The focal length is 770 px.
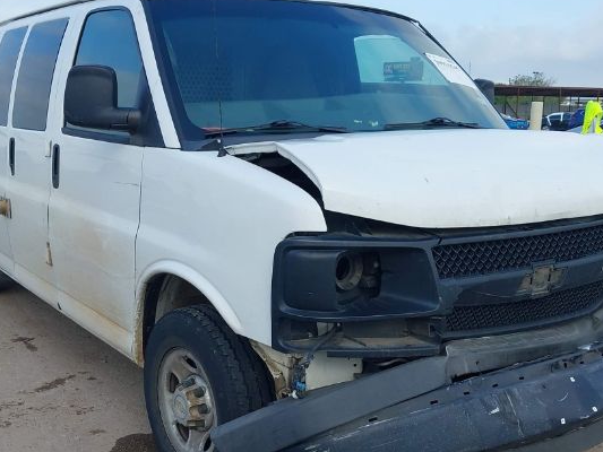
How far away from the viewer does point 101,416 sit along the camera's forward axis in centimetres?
428

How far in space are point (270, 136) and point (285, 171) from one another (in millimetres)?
385

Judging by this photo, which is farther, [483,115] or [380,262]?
[483,115]

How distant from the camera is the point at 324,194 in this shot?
2625 millimetres

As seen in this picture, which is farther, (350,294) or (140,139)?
(140,139)

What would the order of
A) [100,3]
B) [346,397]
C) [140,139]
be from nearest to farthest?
[346,397] < [140,139] < [100,3]

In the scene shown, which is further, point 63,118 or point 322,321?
point 63,118

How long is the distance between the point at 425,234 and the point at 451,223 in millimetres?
96

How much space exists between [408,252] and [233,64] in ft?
4.78

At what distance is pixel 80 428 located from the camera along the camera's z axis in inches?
162

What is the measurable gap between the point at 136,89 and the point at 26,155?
58.2 inches

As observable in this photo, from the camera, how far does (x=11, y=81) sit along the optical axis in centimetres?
517

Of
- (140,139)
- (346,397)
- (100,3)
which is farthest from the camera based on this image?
(100,3)

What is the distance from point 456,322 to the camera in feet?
9.15

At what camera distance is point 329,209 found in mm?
2622

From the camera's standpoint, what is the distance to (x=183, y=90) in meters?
3.46

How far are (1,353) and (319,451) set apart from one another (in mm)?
3543

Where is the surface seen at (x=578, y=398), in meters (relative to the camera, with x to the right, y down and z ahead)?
(1.01, 0.63, 2.83)

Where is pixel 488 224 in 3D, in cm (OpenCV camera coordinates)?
(65, -1, 272)

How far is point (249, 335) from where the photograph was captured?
2.79 m

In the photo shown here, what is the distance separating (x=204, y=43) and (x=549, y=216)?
70.1 inches

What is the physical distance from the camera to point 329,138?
3271mm

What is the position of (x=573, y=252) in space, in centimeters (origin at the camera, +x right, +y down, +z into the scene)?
(106, 10, 304)
